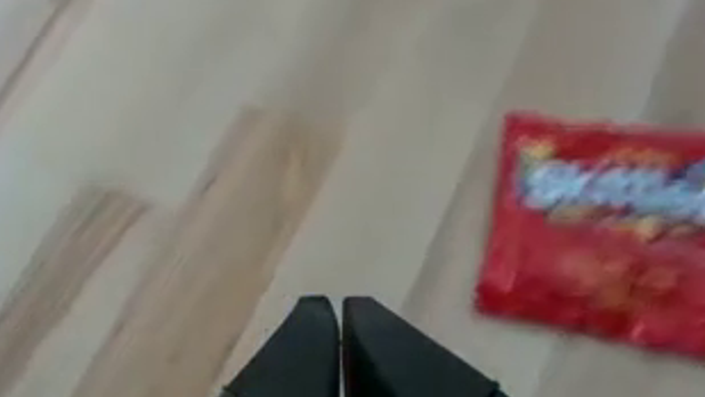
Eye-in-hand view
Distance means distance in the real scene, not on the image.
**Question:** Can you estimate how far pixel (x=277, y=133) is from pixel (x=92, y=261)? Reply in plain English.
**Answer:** The actual distance between pixel (x=92, y=261) and pixel (x=277, y=133) is close to 82 mm.

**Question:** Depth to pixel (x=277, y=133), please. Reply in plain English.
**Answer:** Along the camera's viewing axis, pixel (x=277, y=133) is 272 mm out.

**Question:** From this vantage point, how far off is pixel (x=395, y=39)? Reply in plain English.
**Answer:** The distance between the lens and pixel (x=395, y=39) is 282 mm.

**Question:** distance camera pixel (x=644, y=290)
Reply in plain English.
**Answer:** The camera sees pixel (x=644, y=290) at a depth of 228 mm.

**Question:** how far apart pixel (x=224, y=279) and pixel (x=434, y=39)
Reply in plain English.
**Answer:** Pixel (x=434, y=39) lies at a distance from pixel (x=224, y=279) of about 118 mm.

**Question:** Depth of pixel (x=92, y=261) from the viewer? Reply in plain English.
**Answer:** In camera coordinates, pixel (x=92, y=261) has a depth of 259 mm.

